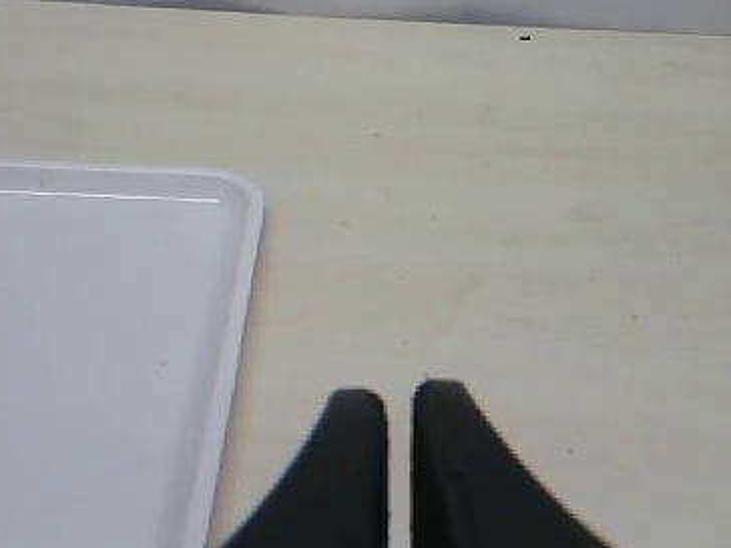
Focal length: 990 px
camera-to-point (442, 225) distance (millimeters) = 488
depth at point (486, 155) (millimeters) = 544
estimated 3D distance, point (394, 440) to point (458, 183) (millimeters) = 187
